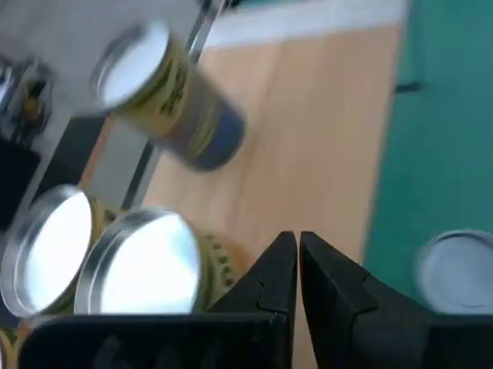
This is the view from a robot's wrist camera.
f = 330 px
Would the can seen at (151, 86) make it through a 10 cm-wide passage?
Yes
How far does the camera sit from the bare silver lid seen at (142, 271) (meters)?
0.139 m, roughly.
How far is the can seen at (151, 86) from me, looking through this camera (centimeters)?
The camera is 19.5 cm from the can seen at (151, 86).
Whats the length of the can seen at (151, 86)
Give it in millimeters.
Maybe 115 mm.
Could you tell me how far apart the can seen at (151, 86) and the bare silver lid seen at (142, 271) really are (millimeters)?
The distance is about 111 mm.
